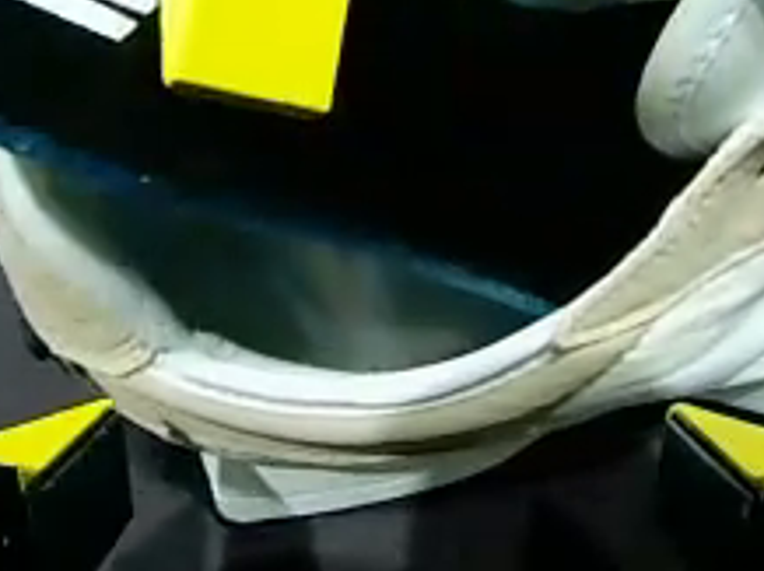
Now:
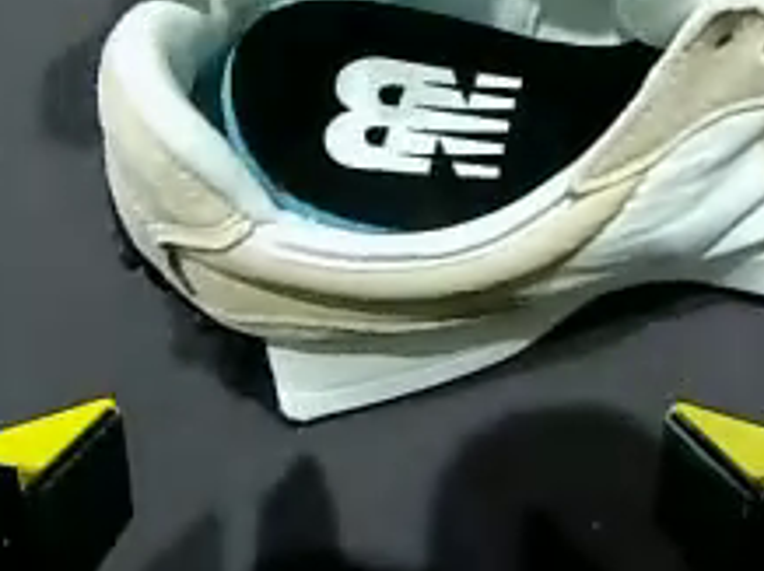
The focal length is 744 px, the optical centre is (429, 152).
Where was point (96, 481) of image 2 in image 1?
on the gripper
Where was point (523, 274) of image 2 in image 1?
[492, 424]
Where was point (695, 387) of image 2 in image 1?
hidden
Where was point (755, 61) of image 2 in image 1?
out of view
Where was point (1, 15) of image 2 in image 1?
out of view
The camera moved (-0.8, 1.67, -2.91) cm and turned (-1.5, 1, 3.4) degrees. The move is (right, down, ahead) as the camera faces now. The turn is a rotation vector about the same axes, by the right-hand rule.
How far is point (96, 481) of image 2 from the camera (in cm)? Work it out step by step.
In image 1: it moves with the camera, so can't triangulate
Depth by eye ≈ 8.6 cm
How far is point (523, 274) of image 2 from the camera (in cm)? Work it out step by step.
In image 1: (492, 424)
Lens distortion: too large to triangulate
Depth by eye ≈ 14.6 cm
